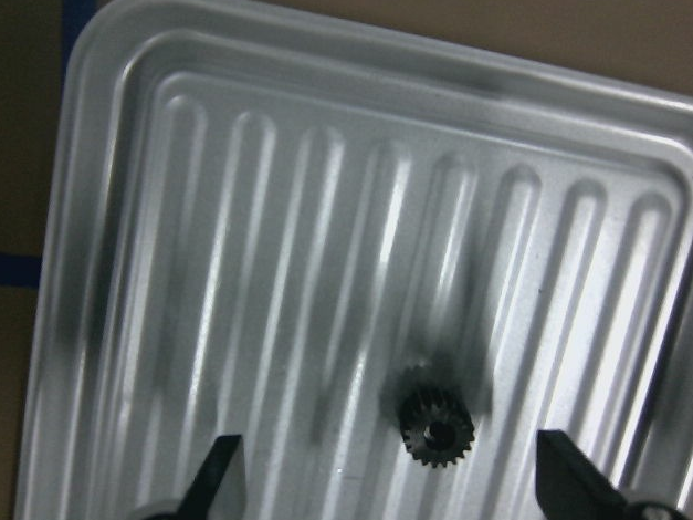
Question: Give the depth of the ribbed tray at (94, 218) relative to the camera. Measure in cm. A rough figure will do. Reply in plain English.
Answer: That's 15cm.

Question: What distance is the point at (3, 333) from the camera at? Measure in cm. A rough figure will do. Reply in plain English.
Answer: Somewhere near 16cm.

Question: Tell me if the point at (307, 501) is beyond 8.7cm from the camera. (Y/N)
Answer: Y

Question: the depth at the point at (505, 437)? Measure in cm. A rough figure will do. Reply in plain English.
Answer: 16cm from the camera.

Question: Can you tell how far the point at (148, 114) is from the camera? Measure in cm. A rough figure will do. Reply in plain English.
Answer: Close to 15cm.

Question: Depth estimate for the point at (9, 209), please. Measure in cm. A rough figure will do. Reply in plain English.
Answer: It's roughly 15cm from the lens.

